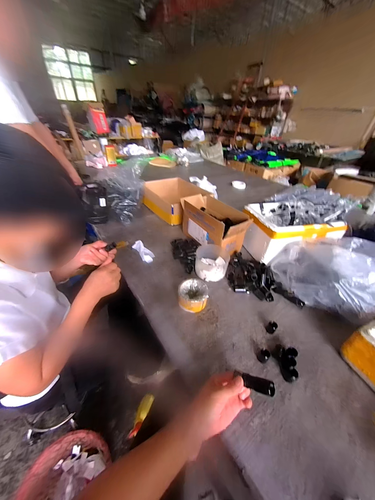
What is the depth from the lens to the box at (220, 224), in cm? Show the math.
Edges: (180, 200), (248, 228)
Real size across the line of sight: about 30.5 cm
Apparent size = sqrt((248 - 180)^2 + (228 - 200)^2) = 74 px
Focal length: about 190 px
Distance from the camera = focal length * real size / apparent size = 190 * 30.5 / 74 = 78.3 cm
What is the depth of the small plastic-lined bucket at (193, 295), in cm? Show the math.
Edges: (192, 278), (192, 313)
Real size across the line of sight: about 10.5 cm
Apparent size = 313 - 278 = 35 px
Distance from the camera = focal length * real size / apparent size = 190 * 10.5 / 35 = 57.0 cm
